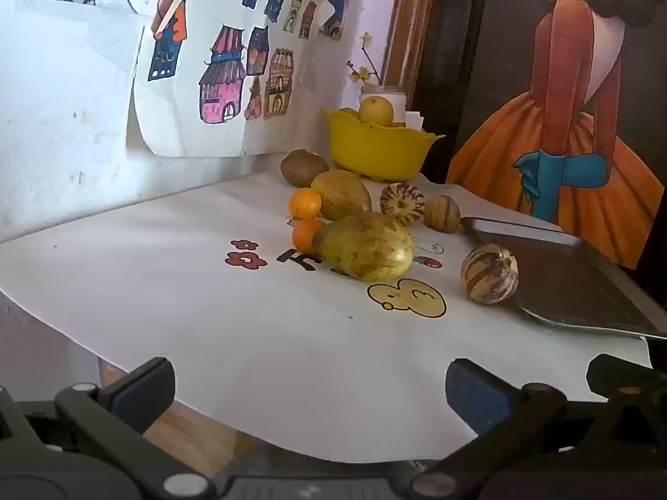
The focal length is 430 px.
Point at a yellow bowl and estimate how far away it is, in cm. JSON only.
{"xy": [378, 152], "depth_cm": 67.4}
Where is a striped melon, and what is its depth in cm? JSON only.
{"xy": [489, 268], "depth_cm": 31.2}
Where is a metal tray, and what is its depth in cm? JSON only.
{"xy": [571, 286], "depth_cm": 40.6}
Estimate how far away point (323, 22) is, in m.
0.601
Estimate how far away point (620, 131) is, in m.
0.826
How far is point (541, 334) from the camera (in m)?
0.296
